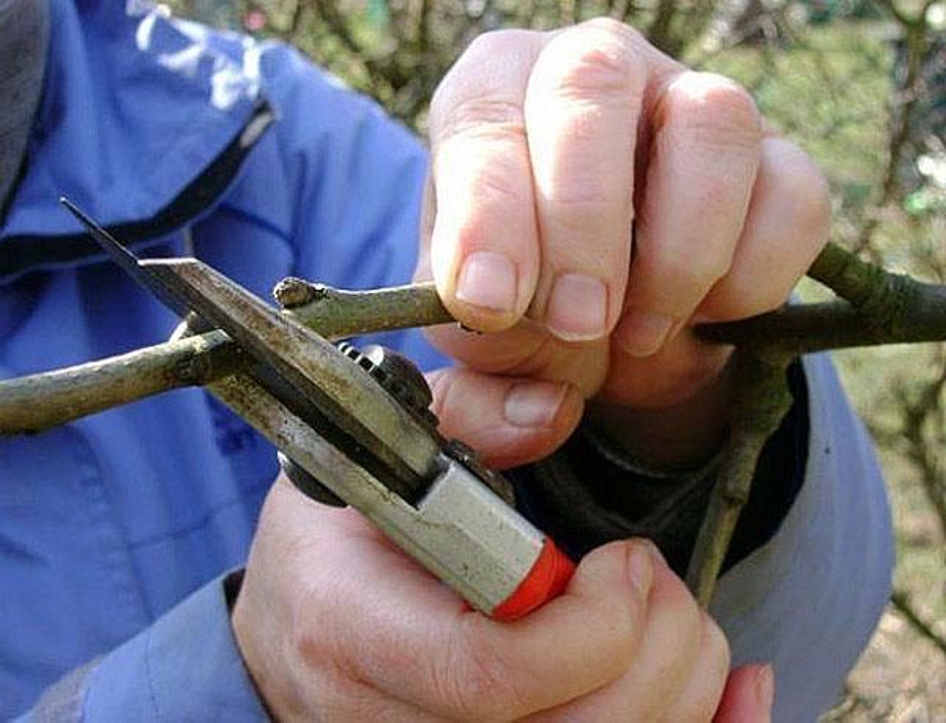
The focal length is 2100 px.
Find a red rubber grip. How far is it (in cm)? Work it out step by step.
Pixel: (538, 583)
Edge pixels: (503, 619), (565, 555)
Size in pixels = sqrt((565 - 503)^2 + (619 - 555)^2) = 89 px
True size ≈ 1.8 cm
Depth = focal length * true size / size in pixels = 2100 * 1.8 / 89 = 42.5 cm
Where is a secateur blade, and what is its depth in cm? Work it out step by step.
Pixel: (292, 366)
Edge pixels: (62, 199), (434, 473)
Size in pixels = sqrt((434 - 62)^2 + (473 - 199)^2) = 462 px
True size ≈ 8.7 cm
Depth = focal length * true size / size in pixels = 2100 * 8.7 / 462 = 39.5 cm
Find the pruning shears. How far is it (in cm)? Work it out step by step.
Pixel: (364, 440)
Edge pixels: (67, 203), (554, 596)
Size in pixels = sqrt((554 - 67)^2 + (596 - 203)^2) = 626 px
True size ≈ 12.1 cm
Depth = focal length * true size / size in pixels = 2100 * 12.1 / 626 = 40.6 cm
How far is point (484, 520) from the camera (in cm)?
40.7
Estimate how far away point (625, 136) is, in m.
0.452
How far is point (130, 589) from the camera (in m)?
0.618
